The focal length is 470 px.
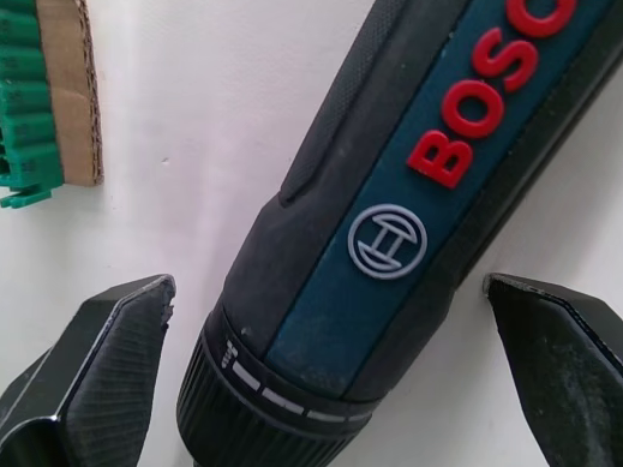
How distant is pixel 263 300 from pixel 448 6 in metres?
0.056

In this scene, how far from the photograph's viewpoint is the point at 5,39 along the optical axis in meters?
0.101

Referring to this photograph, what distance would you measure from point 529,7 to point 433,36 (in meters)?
0.013

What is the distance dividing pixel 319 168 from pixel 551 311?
46 millimetres

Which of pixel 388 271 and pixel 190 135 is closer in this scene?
pixel 388 271

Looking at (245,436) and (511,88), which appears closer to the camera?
(511,88)

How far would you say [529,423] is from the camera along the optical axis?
88 mm

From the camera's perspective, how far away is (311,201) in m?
0.080

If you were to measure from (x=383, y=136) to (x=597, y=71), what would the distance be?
1.22 inches

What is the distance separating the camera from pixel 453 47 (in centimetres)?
6.8

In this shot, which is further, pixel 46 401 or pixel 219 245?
pixel 219 245

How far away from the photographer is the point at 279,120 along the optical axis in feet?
0.344

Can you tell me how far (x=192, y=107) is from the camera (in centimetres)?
10.9

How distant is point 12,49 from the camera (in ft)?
0.339

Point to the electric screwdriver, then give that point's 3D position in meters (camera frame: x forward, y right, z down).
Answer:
(417, 204), at (0.074, 0.016, -0.004)

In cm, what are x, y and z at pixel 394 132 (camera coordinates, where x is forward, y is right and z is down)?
(7.3, 1.3, -1.5)

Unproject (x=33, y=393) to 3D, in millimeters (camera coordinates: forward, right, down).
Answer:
(59, -37, 21)

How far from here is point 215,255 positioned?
0.398ft
